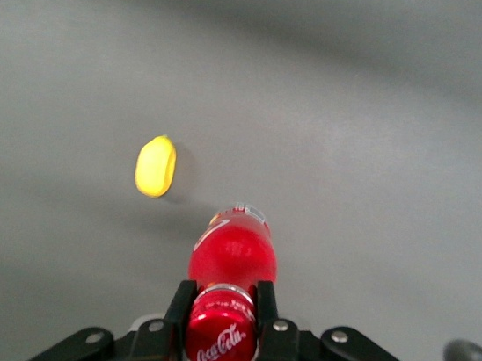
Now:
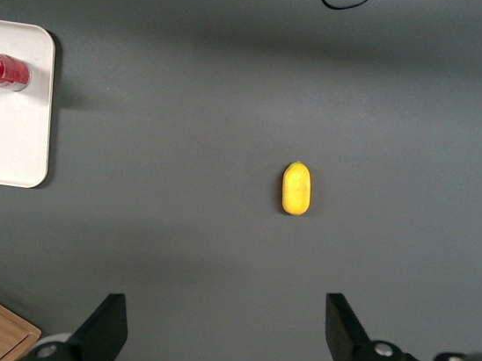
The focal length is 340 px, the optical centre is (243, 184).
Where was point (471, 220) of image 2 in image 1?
[364, 251]
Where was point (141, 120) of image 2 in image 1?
[11, 61]
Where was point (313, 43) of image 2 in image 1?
[212, 9]
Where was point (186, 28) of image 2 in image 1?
out of view
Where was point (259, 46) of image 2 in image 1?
[150, 1]
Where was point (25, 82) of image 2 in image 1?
out of view
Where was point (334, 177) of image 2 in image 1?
[210, 167]
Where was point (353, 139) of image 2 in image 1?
[239, 127]
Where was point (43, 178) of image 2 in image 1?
out of view
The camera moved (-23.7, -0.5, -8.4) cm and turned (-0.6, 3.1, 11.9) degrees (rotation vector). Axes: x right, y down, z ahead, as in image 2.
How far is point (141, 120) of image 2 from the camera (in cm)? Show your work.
In image 1: (11, 61)
Lens distortion: small
Corrected for the turn = (11, 61) rotated by (0.6, -3.1, -11.9) degrees = (-40, 107)
Disparity in x = -40 - 141 = -181 px
Pixels from centre = -40 - 243 = -283 px
Depth = (focal length × move right - pixels from centre × move ahead) / disparity = (340 × (-23.7) - (-283) × (-8.4)) / (-181) = (-8058 - 2377.2) / (-181) = -10435.2 / (-181) = 57.7 cm
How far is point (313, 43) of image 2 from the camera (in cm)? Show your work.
In image 1: (212, 9)
Lens distortion: small
Corrected for the turn = (212, 9) rotated by (0.6, -3.1, -11.9) degrees = (157, 15)
Disparity in x = 157 - 313 = -156 px
Pixels from centre = 157 - 243 = -86 px
Depth = (focal length × move right - pixels from centre × move ahead) / disparity = (340 × (-23.7) - (-86) × (-8.4)) / (-156) = (-8058 - 722.4) / (-156) = -8780.4 / (-156) = 56.3 cm
